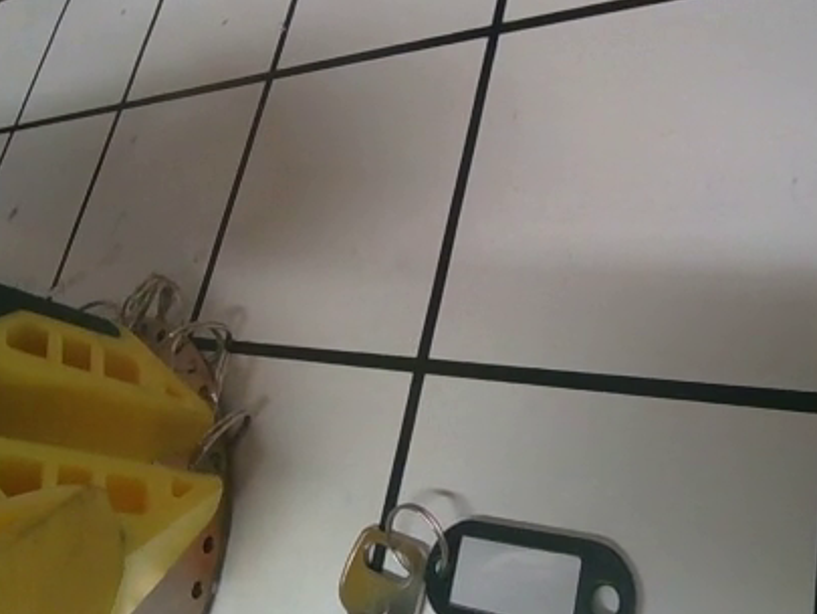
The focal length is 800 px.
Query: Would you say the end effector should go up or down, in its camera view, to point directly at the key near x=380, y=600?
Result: down
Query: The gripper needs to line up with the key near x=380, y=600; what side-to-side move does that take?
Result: left by 1.1 inches
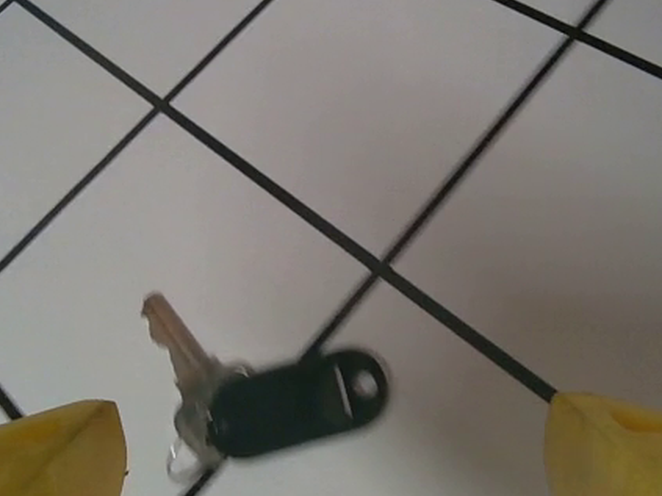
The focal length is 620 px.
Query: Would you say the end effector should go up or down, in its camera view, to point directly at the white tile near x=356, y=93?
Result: up
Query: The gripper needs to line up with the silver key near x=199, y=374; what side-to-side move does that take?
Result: left by 1.4 inches
